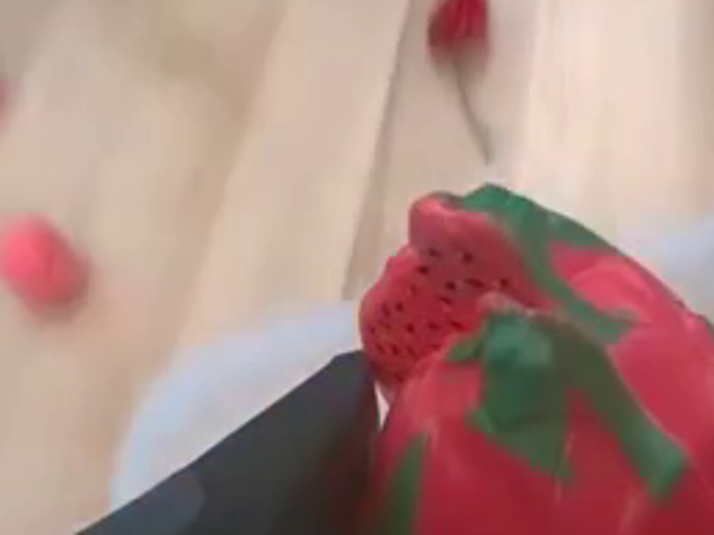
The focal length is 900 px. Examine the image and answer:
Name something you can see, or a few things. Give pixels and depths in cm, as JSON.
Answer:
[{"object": "red strawberry-like toy", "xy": [555, 448], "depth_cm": 8.1}]

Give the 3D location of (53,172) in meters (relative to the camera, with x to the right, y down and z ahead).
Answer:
(-0.101, -0.032, 0.316)

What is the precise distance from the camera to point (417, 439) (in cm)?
8.9

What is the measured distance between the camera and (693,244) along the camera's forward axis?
231 millimetres

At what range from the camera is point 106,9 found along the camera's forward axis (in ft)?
1.170

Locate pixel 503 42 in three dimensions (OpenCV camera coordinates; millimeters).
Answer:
(48, -74, 289)

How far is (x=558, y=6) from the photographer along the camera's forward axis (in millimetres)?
290

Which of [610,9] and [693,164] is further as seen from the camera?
[610,9]

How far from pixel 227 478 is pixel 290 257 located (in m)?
0.195

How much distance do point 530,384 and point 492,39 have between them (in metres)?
0.227

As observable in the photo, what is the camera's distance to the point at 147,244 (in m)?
0.287

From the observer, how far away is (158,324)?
0.887ft

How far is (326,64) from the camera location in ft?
1.005

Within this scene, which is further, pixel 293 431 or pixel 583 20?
pixel 583 20

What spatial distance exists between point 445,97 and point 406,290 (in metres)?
0.186

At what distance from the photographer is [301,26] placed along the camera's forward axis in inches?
12.60

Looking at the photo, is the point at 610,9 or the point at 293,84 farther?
the point at 293,84

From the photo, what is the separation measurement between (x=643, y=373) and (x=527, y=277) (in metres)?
0.017
